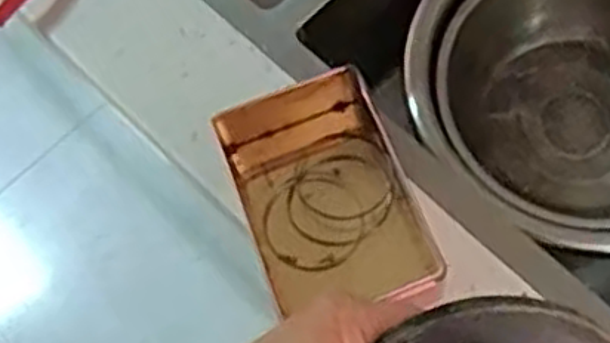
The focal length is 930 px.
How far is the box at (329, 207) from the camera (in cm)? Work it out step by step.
Edge pixels: (334, 69), (419, 305)
Physical size ≈ 16.8 cm
Apparent size = √((419 − 334)² + (305 − 69)²) = 251 px
Depth = focal length × physical size / apparent size = 930 × 16.8 / 251 = 62.2 cm
